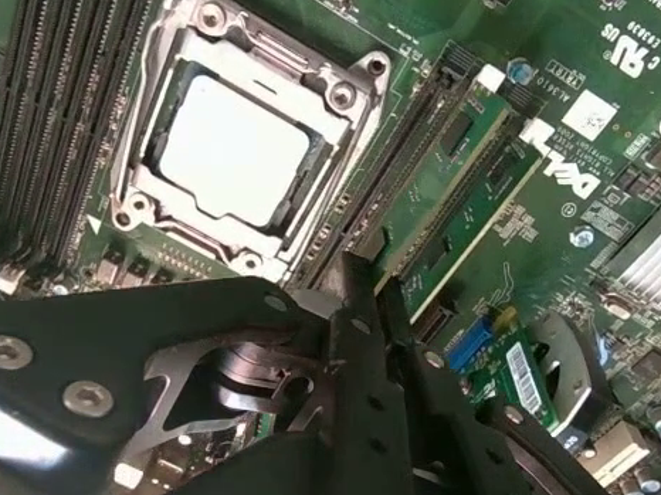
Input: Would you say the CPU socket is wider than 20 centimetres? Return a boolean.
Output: false
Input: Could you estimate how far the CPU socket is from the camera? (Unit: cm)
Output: It's roughly 18.6 centimetres from the lens.
